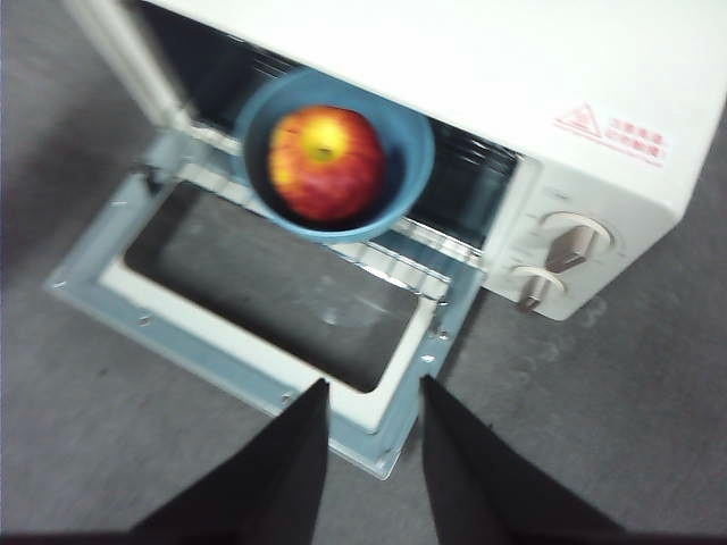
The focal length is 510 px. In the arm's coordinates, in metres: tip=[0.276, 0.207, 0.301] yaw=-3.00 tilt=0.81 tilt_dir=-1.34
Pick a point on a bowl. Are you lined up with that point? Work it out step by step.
Bowl: at (411, 147)
Where the gripper would land, going straight down: (401, 473)
Offset right in the image ≈ 0.011 m
Offset up in the image ≈ 0.179 m
Image right, in the arm's axes = (cos(yaw), sin(yaw)) = (cos(-3.00), sin(-3.00)) = (-0.990, -0.141)
Image up, in the arm's axes = (-sin(yaw), cos(yaw)) = (0.141, -0.990)
Move = offset right · image right + offset up · image up = 0.011 · (-0.990, -0.141) + 0.179 · (0.141, -0.990) = (0.014, -0.179) m
New position = tip + move = (0.276, 0.207) + (0.014, -0.179) = (0.290, 0.028) m
Distance to move = √(0.014² + (-0.179)²) = 0.180 m
Lined up (within 0.02 m)? 0.180 ≥ 0.02, so no
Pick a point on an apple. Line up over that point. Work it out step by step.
Apple: at (324, 162)
Where the gripper would land, going straight down: (401, 473)
Offset right in the image ≈ -0.041 m
Offset up in the image ≈ 0.161 m
Image right, in the arm's axes = (cos(yaw), sin(yaw)) = (cos(-3.00), sin(-3.00)) = (-0.990, -0.141)
Image up, in the arm's axes = (-sin(yaw), cos(yaw)) = (0.141, -0.990)
Move = offset right · image right + offset up · image up = -0.041 · (-0.990, -0.141) + 0.161 · (0.141, -0.990) = (0.063, -0.154) m
New position = tip + move = (0.276, 0.207) + (0.063, -0.154) = (0.339, 0.053) m
Distance to move = √(0.063² + (-0.154)²) = 0.166 m
Lined up already (within 0.02 m)? 0.166 ≥ 0.02, so no
